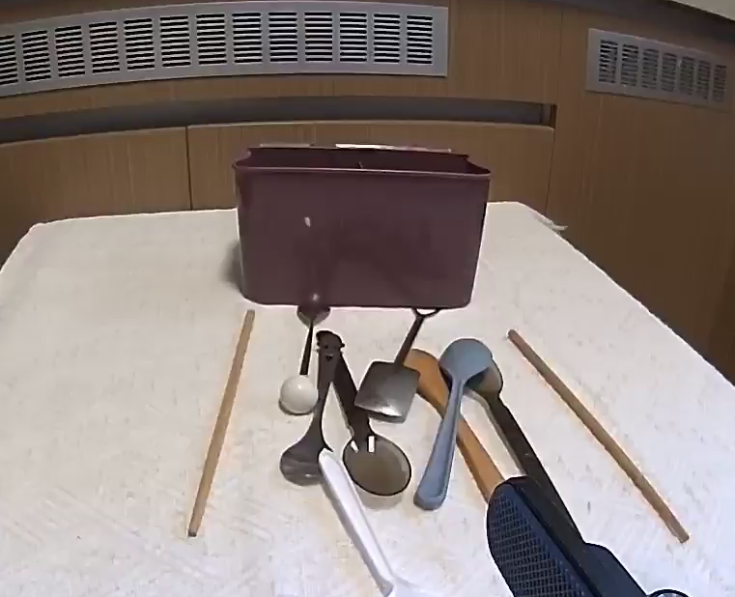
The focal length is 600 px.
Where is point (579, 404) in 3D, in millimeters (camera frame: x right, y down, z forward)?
(135, 64, 353)

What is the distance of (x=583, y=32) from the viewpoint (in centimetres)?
65.0

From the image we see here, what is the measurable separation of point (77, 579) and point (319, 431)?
5.97 inches

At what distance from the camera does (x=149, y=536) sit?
240mm

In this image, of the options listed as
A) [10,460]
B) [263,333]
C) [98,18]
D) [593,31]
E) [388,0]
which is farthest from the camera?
[593,31]

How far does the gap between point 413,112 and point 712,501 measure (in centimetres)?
50.7

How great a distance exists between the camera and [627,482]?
0.973 ft

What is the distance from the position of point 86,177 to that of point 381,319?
0.376m

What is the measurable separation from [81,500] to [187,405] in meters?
0.092

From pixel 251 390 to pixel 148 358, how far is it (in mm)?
76

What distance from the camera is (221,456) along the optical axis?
295mm

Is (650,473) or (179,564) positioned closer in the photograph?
(179,564)

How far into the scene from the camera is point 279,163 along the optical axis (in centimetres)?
46.4

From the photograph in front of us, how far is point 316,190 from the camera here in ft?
1.328

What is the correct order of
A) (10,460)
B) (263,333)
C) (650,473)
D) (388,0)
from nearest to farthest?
1. (10,460)
2. (650,473)
3. (263,333)
4. (388,0)

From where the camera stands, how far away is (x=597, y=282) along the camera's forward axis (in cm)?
52.4

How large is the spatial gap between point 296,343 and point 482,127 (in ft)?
1.321

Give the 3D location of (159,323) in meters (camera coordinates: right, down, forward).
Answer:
(-0.148, 0.018, 0.408)

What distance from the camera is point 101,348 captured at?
370 millimetres

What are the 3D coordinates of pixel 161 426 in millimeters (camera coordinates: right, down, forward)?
(-112, 72, 310)

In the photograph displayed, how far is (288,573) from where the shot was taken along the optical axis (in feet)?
0.766

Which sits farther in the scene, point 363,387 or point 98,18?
point 98,18

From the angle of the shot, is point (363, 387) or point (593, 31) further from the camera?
point (593, 31)
